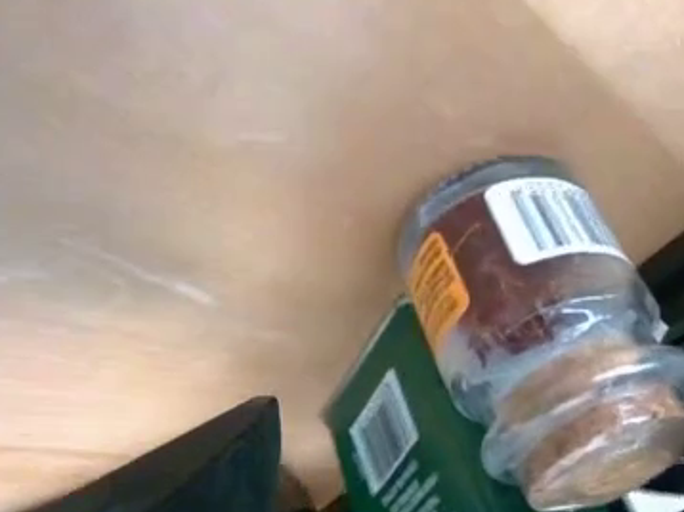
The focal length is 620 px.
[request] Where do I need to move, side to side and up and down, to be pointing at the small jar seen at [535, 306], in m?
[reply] right: 0.006 meters / up: 0.022 meters
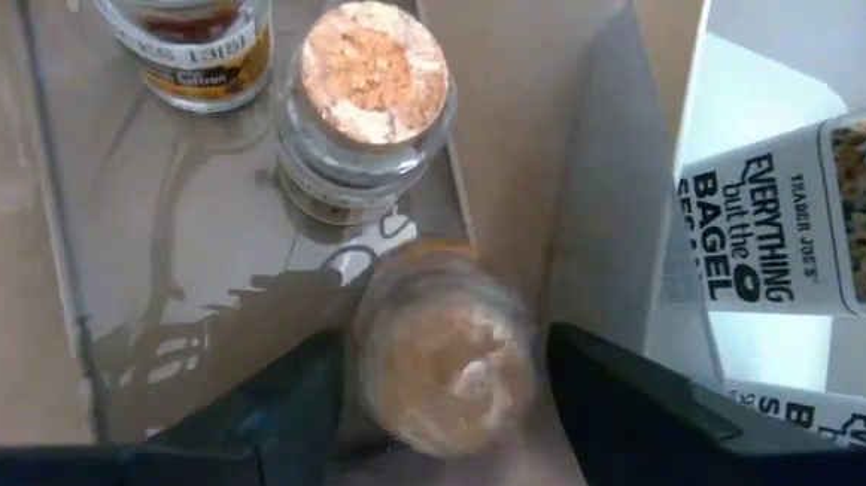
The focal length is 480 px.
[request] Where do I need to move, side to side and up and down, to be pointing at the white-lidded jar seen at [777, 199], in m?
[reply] right: 0.074 meters / up: 0.033 meters
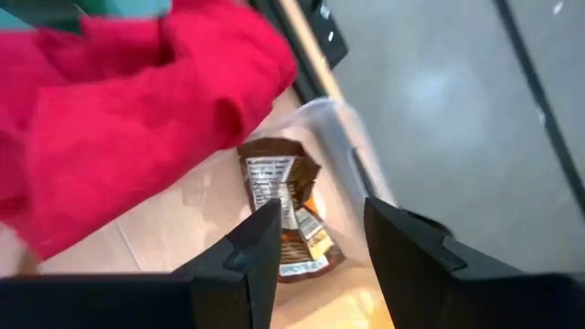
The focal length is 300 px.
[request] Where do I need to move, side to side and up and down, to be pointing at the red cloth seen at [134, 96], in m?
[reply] left: 0.093 meters / up: 0.035 meters
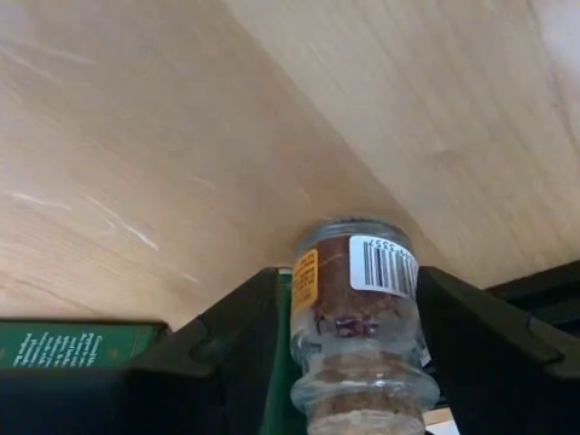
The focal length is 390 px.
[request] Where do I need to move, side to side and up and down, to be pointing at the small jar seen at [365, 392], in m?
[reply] right: 0.002 meters / down: 0.013 meters
